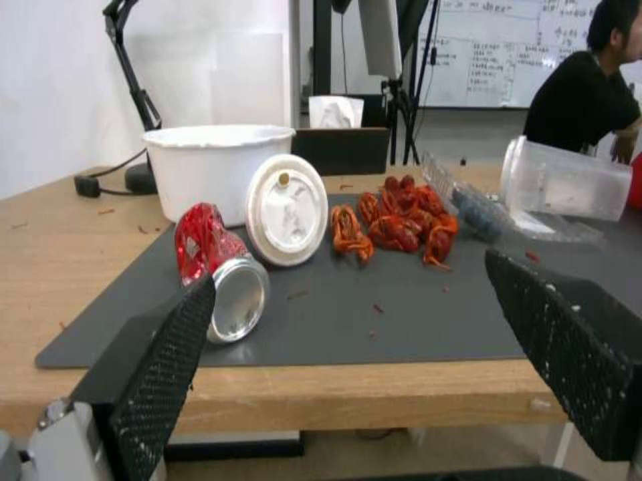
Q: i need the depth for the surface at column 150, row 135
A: 493 mm
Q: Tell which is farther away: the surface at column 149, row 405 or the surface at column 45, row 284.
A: the surface at column 45, row 284
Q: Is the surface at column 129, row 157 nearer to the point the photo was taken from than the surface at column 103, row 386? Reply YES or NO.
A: NO
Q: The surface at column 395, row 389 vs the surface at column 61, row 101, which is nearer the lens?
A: the surface at column 395, row 389
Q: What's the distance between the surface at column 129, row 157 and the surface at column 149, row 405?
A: 883 mm
